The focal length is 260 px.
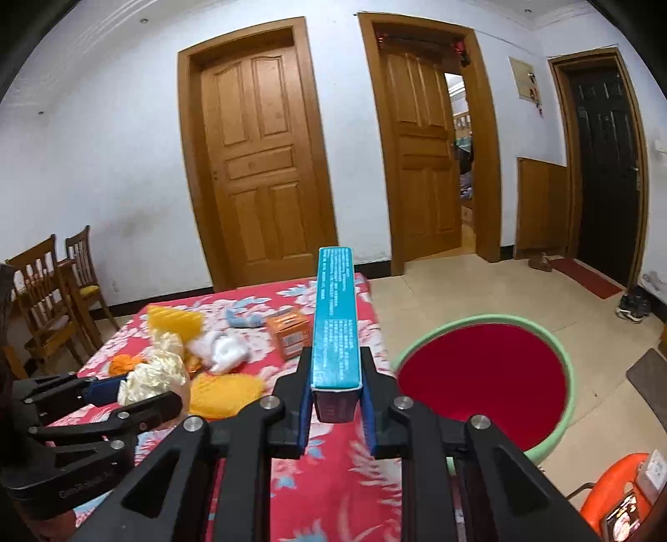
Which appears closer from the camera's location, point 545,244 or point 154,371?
point 154,371

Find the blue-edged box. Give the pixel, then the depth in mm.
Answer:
[336,325], 108 mm

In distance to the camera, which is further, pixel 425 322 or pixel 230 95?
pixel 230 95

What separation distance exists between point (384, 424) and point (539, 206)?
2398 millimetres

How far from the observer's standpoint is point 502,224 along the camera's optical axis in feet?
5.534

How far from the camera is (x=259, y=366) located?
0.294 meters

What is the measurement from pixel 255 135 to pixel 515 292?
207.4 cm

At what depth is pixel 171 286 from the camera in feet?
5.775

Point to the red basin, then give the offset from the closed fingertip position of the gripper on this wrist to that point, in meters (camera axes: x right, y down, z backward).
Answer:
[484,380], offset (0.244, 0.111, -0.219)

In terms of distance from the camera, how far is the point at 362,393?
91 mm

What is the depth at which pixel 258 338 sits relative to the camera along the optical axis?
1.149 ft

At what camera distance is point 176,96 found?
115.5cm

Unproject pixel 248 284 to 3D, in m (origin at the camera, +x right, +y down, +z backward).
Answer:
(-0.689, -0.043, -1.996)

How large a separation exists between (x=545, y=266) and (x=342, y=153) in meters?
1.763

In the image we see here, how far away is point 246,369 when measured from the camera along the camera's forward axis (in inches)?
11.41

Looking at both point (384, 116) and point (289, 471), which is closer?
point (289, 471)

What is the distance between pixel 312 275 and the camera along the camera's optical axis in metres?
1.975

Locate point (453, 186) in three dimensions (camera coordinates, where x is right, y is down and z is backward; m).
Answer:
(1.062, -0.919, -1.960)

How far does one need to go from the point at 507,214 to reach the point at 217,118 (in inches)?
93.07
